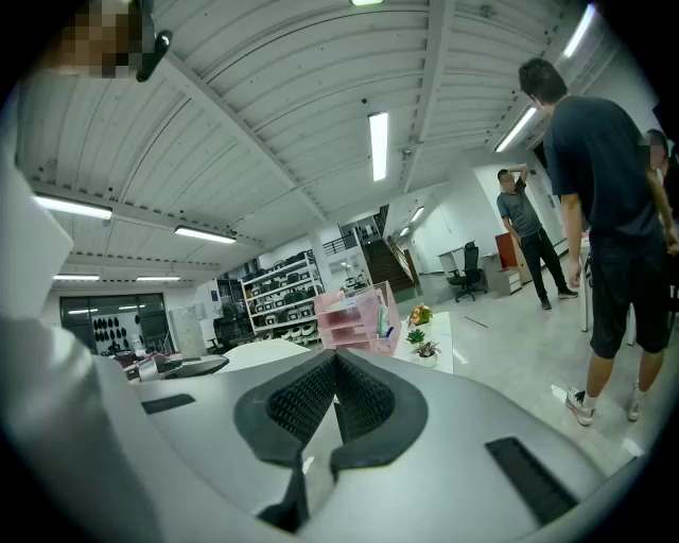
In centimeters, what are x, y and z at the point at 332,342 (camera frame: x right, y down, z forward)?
(-2.9, 39.9, 81.7)

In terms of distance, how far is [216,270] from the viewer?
14.217 feet

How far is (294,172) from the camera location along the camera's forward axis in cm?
217.5

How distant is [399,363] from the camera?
0.08 m

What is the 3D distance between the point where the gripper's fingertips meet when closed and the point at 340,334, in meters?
0.78

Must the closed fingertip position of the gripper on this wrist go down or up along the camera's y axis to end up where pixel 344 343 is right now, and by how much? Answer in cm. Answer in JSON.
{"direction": "down", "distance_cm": 33.3}

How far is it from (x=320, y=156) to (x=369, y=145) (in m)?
0.74

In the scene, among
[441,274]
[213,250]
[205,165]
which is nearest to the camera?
[205,165]

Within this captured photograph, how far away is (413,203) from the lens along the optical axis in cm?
410.5

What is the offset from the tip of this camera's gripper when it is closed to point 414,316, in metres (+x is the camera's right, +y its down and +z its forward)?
(0.342, 0.160, 0.541)

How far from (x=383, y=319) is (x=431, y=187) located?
3969 mm

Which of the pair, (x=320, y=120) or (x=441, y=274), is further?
(x=441, y=274)

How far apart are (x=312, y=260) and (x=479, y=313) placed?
10.982 feet

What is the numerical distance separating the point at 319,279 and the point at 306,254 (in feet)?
2.27

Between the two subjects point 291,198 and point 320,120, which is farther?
point 291,198

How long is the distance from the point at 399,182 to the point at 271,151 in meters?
2.78

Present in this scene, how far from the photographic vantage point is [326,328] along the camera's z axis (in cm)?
84.4

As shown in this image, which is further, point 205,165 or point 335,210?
point 335,210

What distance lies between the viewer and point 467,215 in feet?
9.63

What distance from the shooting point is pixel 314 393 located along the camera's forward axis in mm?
79

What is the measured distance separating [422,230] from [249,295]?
17.743ft

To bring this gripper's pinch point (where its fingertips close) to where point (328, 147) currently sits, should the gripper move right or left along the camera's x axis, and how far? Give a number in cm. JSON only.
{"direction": "left", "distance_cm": 12.5}

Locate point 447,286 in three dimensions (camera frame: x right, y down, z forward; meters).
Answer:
(3.036, 0.520, 3.934)

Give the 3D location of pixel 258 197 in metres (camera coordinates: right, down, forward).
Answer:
(-1.356, -1.202, 2.433)

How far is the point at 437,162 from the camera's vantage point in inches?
101.93

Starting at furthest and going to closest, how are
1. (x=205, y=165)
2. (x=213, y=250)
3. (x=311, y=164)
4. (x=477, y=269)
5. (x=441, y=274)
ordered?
(x=441, y=274), (x=213, y=250), (x=477, y=269), (x=311, y=164), (x=205, y=165)

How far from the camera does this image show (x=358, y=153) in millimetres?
2122
